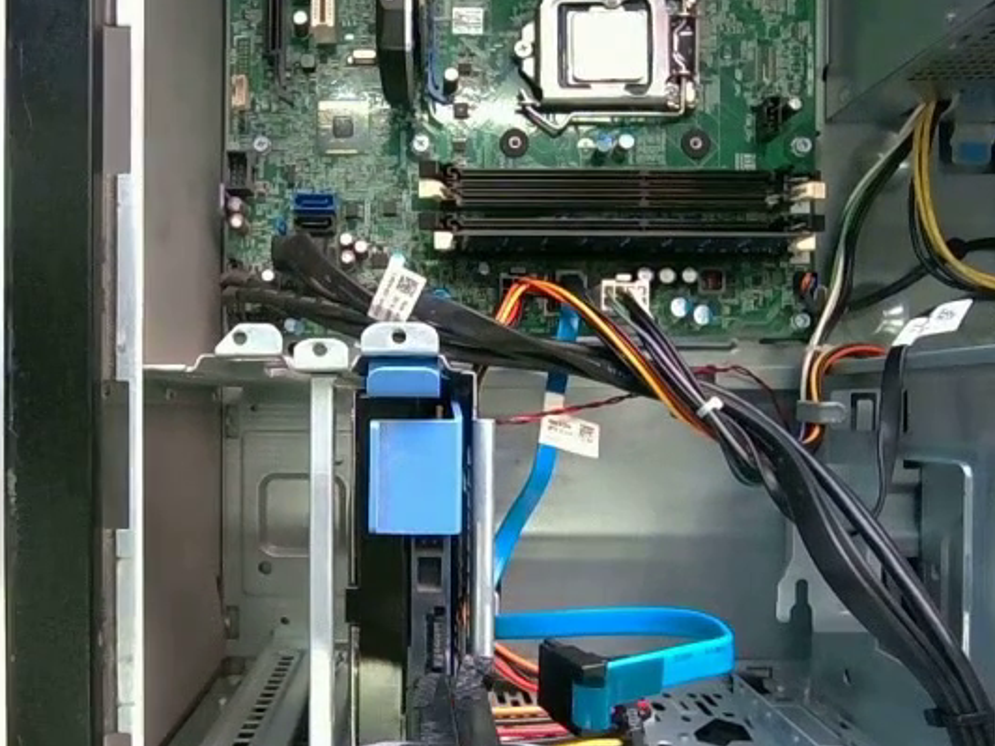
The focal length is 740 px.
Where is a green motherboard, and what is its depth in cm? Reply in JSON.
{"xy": [313, 122], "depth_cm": 30.6}
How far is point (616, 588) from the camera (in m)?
0.324
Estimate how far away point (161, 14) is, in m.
0.235
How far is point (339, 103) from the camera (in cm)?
30.6
